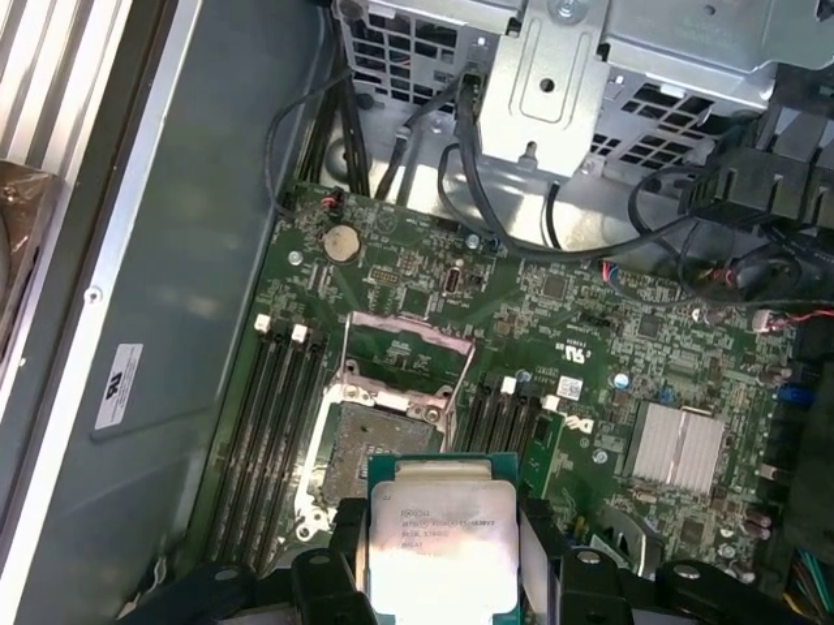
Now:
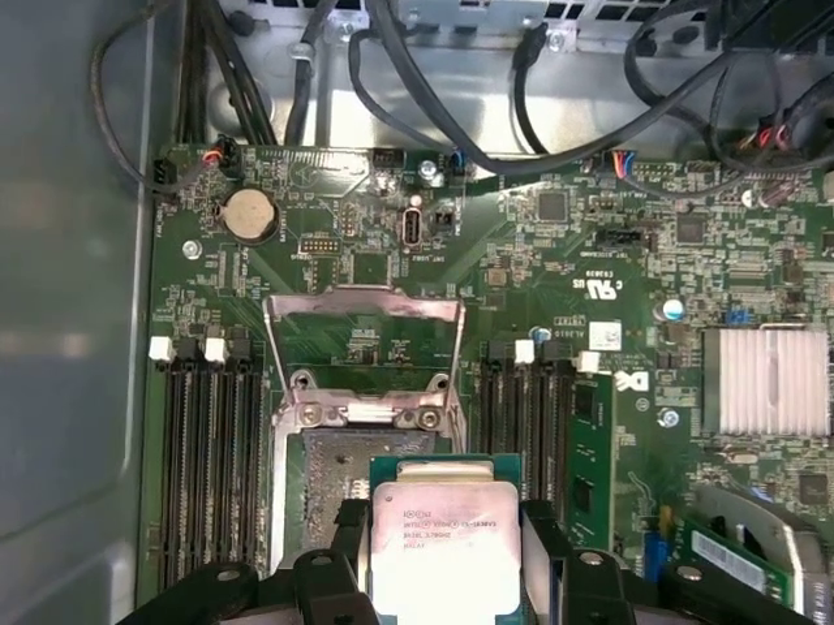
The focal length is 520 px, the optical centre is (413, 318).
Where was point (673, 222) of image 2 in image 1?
[638, 318]
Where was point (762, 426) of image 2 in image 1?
[663, 477]
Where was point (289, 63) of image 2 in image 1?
[392, 137]
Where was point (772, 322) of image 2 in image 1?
[690, 406]
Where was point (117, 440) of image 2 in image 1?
[217, 378]
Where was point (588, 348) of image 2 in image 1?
[555, 393]
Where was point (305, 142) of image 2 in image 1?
[390, 197]
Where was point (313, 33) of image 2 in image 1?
[414, 120]
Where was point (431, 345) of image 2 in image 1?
[445, 365]
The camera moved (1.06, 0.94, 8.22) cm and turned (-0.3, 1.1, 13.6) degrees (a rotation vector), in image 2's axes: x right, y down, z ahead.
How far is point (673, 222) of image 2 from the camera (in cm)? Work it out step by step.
Match in image 1: (638, 318)
Lens distortion: small
Corrected for the turn = (638, 318) rotated by (0.3, -1.1, -13.6) degrees = (620, 264)
Parallax in x = 620 - 673 = -53 px
Pixels from centre = 620 - 413 = 207 px
Depth = (focal length * move right - pixels from centre * move ahead) / parallax = (520 * 1.06 - 207 * 8.22) / (-53) = (551.2 - 1701.54) / (-53) = -1150.34 / (-53) = 21.7 cm
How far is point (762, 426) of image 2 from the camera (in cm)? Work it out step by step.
Match in image 1: (663, 477)
Lens distortion: small
Corrected for the turn = (663, 477) rotated by (0.3, -1.1, -13.6) degrees = (680, 411)
Parallax in x = 680 - 762 = -82 px
Pixels from centre = 680 - 413 = 267 px
Depth = (focal length * move right - pixels from centre * move ahead) / parallax = (520 * 1.06 - 267 * 8.22) / (-82) = (551.2 - 2194.74) / (-82) = -1643.54 / (-82) = 20.0 cm
